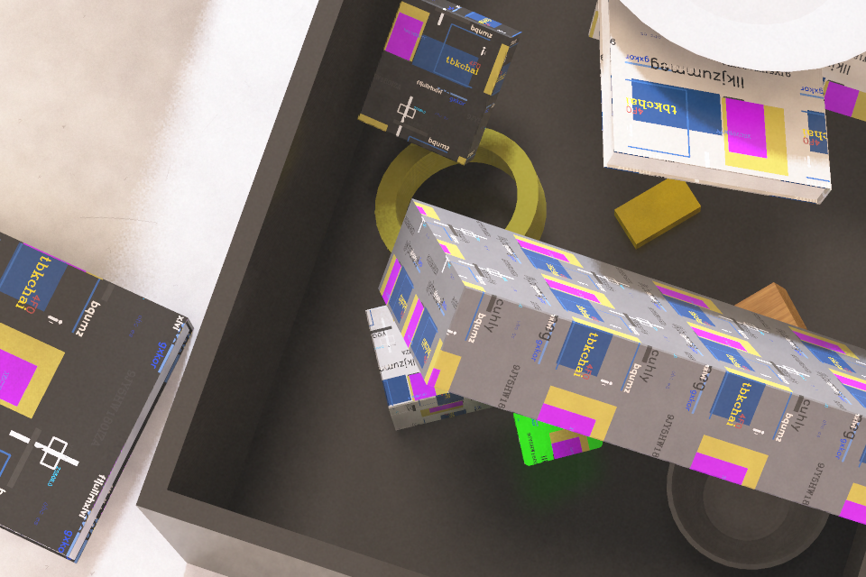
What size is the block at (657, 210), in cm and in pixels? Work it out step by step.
True span ≈ 4.8 cm
Endpoints: (624, 230), (690, 191)
Span in the image = √((690 − 624)² + (230 − 191)²) = 77 px
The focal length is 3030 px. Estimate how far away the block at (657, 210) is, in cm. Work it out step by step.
Depth = focal length × true span / span in the image = 3030 × 4.8 / 77 = 188.9 cm
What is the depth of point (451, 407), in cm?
186.0
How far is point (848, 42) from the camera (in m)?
1.739
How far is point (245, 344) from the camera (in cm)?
176.7
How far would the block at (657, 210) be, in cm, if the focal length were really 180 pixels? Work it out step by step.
Depth = focal length × true span / span in the image = 180 × 4.8 / 77 = 11.2 cm
